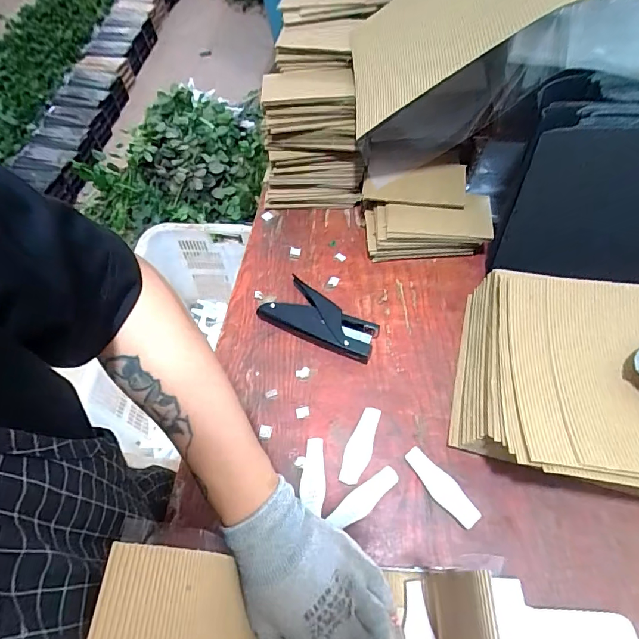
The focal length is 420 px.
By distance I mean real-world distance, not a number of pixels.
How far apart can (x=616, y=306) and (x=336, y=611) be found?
40.3 cm

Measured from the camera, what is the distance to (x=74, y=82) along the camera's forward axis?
87.50 inches

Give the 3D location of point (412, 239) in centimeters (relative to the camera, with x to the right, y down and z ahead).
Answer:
(12.6, -10.9, 57.6)

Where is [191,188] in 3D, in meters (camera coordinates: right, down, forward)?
(-0.514, -0.528, 1.706)

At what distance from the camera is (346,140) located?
59.9 centimetres

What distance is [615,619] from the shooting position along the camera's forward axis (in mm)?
372

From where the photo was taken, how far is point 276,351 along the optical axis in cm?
54.1

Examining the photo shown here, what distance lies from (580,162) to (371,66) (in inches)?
17.81

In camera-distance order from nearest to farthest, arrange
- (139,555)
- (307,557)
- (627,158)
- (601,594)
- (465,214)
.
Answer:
(139,555), (307,557), (601,594), (627,158), (465,214)

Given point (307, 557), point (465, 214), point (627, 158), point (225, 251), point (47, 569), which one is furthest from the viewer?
point (225, 251)

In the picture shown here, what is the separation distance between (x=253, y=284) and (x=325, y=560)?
0.375m

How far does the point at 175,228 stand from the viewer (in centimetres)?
128.9

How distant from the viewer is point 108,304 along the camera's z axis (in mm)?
261

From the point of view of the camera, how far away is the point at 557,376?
421 millimetres

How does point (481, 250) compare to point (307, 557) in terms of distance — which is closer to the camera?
point (307, 557)

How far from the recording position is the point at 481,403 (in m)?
0.449

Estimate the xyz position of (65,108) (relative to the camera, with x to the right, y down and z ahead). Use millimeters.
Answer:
(-1241, -1029, 2073)

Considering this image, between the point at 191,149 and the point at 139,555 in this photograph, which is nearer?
the point at 139,555

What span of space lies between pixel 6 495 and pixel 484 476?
0.426 meters

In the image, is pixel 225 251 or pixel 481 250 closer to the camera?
pixel 481 250

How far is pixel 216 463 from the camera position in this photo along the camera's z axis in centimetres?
30.3

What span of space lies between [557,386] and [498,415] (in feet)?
0.214

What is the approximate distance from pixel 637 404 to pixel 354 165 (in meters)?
0.451
